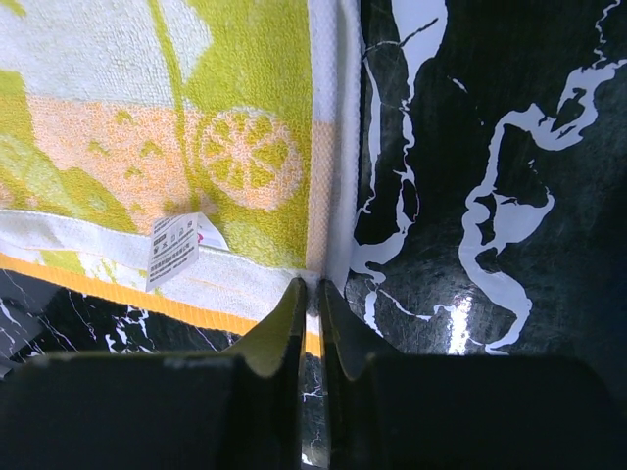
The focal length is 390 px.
Q1. Fingertips to the white care label at (177, 235), what's the distance?
A1. 6 cm.

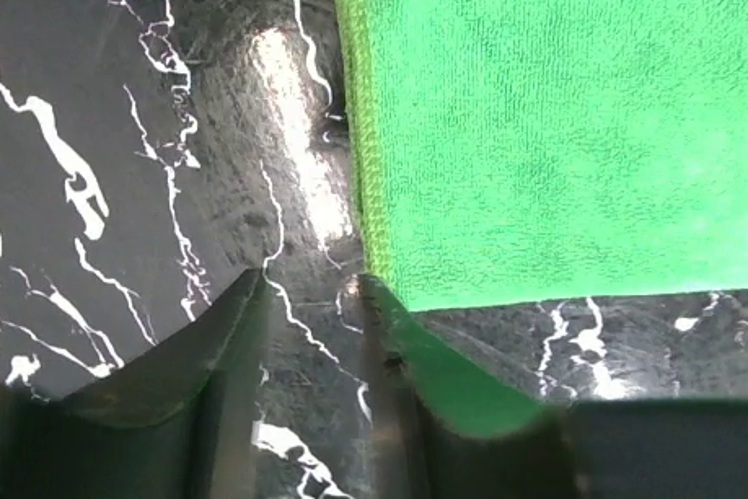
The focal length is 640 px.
Q2. Fingertips to the green towel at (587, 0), what's the distance?
A2. 10 cm.

